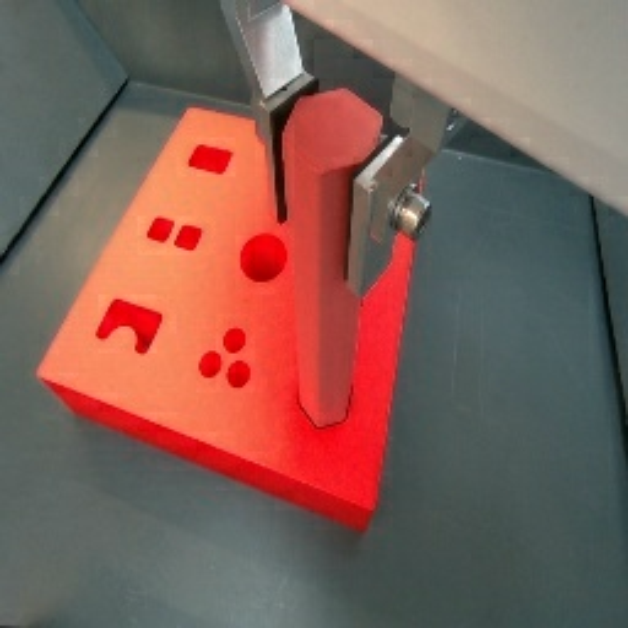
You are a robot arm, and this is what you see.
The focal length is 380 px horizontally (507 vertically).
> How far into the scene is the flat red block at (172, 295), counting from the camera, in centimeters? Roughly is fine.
28
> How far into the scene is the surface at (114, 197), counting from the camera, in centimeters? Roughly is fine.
39
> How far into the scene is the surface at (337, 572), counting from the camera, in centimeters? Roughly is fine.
24
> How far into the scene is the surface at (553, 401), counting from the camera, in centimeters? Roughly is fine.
29
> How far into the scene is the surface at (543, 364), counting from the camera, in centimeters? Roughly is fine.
31
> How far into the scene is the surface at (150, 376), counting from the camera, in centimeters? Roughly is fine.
25
